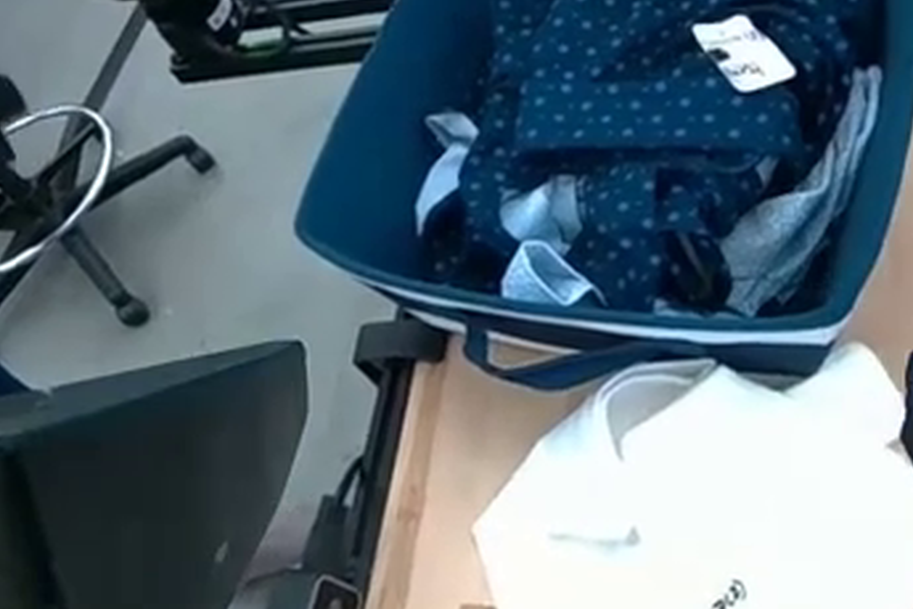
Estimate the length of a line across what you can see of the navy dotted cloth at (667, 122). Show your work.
Real span ≈ 18.1 cm
Edge pixels: (488, 73), (812, 162)
Span in pixels = √((812 − 488)² + (162 − 73)²) = 336 px
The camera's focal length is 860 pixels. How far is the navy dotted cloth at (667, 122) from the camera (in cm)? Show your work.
Depth = focal length × real span / span in pixels = 860 × 18.1 / 336 = 46.3 cm
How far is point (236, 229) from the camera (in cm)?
188.5
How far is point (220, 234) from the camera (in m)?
1.888
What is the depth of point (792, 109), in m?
0.426
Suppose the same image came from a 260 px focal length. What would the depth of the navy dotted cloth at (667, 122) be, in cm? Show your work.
Depth = focal length × real span / span in pixels = 260 × 18.1 / 336 = 14.0 cm
